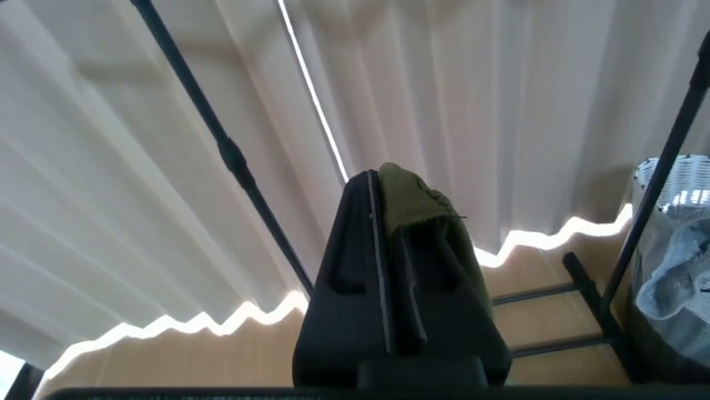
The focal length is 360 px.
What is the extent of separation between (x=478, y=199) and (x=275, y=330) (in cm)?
82.6

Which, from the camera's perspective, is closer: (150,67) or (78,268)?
(150,67)

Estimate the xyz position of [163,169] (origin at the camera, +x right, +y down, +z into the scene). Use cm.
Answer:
(-47.5, -7.8, 93.3)

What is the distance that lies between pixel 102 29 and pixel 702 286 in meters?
1.20

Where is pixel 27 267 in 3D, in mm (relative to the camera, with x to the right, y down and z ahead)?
(-1022, 215, 1156)

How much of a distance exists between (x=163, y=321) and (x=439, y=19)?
4.655 feet

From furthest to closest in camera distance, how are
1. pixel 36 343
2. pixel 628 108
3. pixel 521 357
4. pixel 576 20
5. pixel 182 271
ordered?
pixel 36 343 → pixel 182 271 → pixel 521 357 → pixel 628 108 → pixel 576 20

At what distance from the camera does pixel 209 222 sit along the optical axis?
1054 millimetres

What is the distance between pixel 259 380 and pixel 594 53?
1293mm

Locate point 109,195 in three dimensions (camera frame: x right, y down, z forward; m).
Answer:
(-0.649, -0.013, 0.984)

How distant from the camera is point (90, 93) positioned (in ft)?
2.63

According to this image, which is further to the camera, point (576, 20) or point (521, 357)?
point (521, 357)

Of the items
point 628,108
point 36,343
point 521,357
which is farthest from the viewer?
point 36,343

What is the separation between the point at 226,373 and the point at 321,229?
61.9 cm

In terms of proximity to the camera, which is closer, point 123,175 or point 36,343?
point 123,175

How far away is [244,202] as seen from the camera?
1003 mm

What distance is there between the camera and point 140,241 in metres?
1.10

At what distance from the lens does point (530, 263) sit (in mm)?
1188

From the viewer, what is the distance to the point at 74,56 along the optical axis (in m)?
0.75

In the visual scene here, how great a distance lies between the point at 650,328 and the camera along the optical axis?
2.731 ft

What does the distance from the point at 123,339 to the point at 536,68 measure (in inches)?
66.75

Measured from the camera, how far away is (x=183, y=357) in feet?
4.36

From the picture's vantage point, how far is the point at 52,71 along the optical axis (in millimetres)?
770
